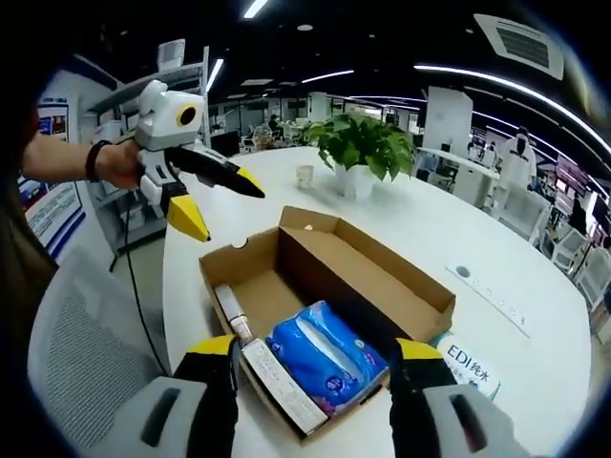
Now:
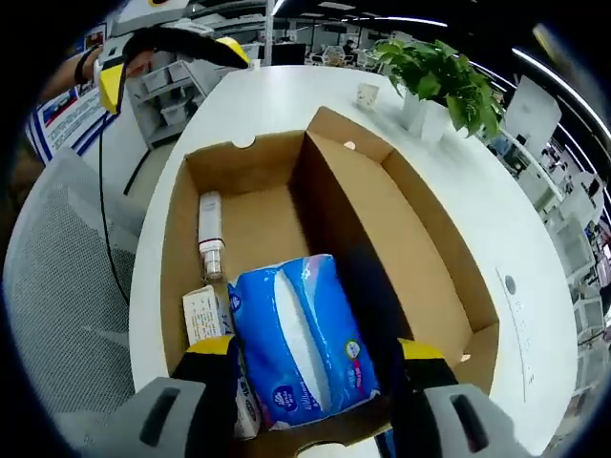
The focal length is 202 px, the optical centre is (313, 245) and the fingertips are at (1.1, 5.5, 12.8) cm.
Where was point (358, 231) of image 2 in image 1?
[337, 281]
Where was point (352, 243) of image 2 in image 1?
[335, 289]
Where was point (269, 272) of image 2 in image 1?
[292, 320]
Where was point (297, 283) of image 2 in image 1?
[312, 320]
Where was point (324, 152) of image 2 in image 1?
[297, 238]
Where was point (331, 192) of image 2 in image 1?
[309, 263]
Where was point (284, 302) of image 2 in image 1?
[309, 333]
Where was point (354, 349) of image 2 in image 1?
[360, 343]
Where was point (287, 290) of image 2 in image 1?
[307, 326]
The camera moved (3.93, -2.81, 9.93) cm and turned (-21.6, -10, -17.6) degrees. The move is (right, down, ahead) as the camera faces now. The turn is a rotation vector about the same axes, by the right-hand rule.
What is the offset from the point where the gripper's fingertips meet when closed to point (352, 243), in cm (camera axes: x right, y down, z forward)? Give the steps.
Match in image 1: (335, 289)
Lens distortion: small
With the camera's turn undone = (335, 289) rotated by (21.6, 10, 17.6) degrees = (368, 223)
Parallax in y = 223 - 243 = -20 px
Pixels from centre = 223 - 245 = -22 px
Depth = (focal length · move down - pixels from centre · move ahead) / parallax = (202 · (-2.81) - (-22) · 9.93) / (-20) = (-567.62 - (-218.46)) / (-20) = -349.16 / (-20) = 17.5 cm
Right of the camera = (x - centre x) · depth / focal length = (352 - 313) · 17.5 / 202 = 3.4 cm
Down from the camera = (y - centre y) · depth / focal length = (243 - 245) · 17.5 / 202 = -0.2 cm
From the fingertips = (right, down, depth) - fingertips = (3.4, -0.2, 17.5) - (1.1, 5.5, 12.8) = (2.3, -5.7, 4.7) cm
Would closing now pinch that exact spot? no
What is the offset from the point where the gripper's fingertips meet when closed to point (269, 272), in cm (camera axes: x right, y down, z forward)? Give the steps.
Match in image 1: (292, 320)
Lens distortion: small
With the camera's turn undone = (292, 320) rotated by (21.6, 10, 17.6) degrees = (318, 238)
Parallax in x = 318 - 269 = 49 px
Pixels from centre = 318 - 313 = 5 px
Depth = (focal length · move right - pixels from centre · move ahead) / parallax = (202 · 3.93 - 5 · 9.93) / 49 = (793.86 - 49.65) / 49 = 744.21 / 49 = 15.2 cm
Right of the camera = (x - centre x) · depth / focal length = (269 - 313) · 15.2 / 202 = -3.3 cm
Down from the camera = (y - centre y) · depth / focal length = (272 - 245) · 15.2 / 202 = 2.0 cm
From the fingertips = (right, down, depth) - fingertips = (-3.3, 2.0, 15.2) - (1.1, 5.5, 12.8) = (-4.4, -3.5, 2.4) cm
Would closing now pinch that exact spot? no
